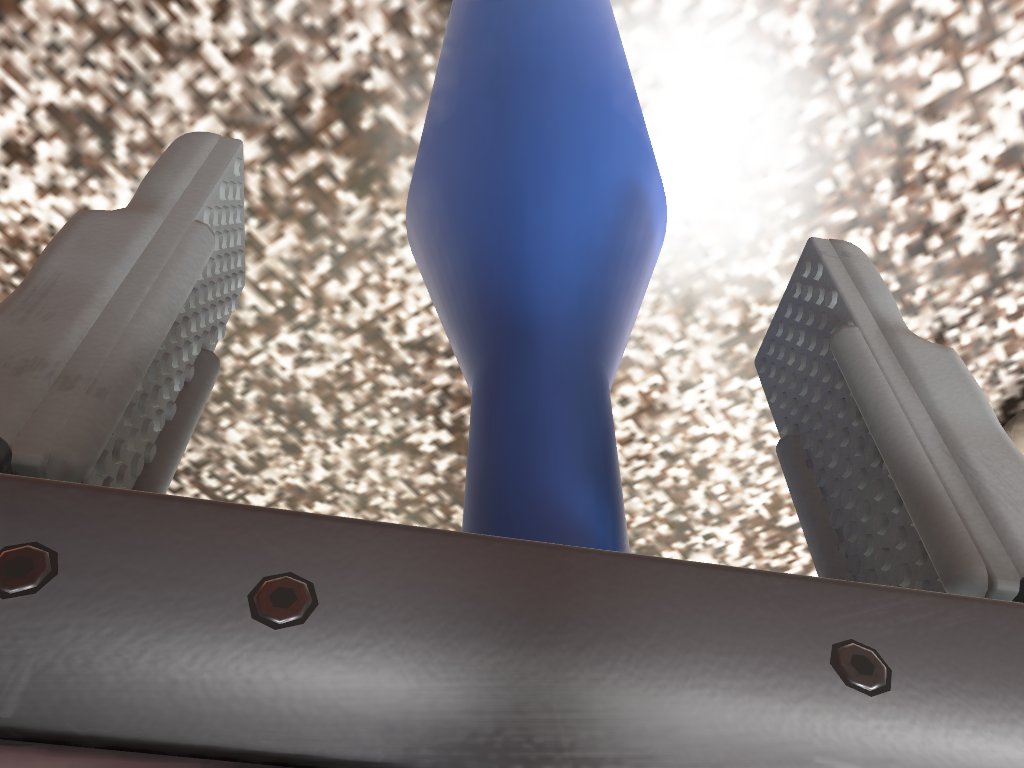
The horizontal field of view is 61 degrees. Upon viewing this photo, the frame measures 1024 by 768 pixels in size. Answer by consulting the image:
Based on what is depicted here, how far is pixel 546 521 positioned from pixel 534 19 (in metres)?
0.159

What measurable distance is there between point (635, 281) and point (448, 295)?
3.7 cm

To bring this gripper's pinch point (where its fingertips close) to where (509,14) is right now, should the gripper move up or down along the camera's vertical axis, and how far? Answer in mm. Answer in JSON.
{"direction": "up", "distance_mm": 77}

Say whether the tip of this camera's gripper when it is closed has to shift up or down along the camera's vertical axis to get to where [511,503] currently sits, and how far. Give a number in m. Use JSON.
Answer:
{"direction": "down", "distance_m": 0.038}

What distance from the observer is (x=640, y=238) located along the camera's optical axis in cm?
17.4

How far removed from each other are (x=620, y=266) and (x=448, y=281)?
0.108 feet

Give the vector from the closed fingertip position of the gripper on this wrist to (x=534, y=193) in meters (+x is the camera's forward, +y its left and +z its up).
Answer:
(0.012, -0.003, 0.014)

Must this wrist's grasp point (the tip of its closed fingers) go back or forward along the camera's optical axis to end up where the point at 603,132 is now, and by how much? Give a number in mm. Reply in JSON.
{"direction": "forward", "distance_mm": 27}

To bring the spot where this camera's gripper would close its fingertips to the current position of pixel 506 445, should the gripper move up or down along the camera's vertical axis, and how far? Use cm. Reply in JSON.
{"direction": "down", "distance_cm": 3.1}

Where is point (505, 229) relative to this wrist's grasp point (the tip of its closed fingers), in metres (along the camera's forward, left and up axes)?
(0.008, 0.003, 0.007)

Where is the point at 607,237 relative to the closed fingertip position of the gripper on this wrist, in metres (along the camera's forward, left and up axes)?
(0.011, -0.016, 0.006)

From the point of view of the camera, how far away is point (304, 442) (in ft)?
1.593

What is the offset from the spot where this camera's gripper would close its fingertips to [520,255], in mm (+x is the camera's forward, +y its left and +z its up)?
(3, 0, 1)

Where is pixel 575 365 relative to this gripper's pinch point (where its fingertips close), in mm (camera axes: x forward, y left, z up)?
(-12, -9, -19)

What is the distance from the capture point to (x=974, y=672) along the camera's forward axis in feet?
0.220

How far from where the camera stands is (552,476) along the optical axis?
0.118 metres

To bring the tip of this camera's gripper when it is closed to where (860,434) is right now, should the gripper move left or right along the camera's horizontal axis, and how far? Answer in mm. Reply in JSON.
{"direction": "right", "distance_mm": 47}

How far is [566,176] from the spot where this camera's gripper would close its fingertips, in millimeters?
26

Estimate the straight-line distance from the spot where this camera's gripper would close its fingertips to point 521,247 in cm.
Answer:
0.5

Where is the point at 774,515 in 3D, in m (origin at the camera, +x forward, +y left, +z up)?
(0.519, -0.158, -0.079)
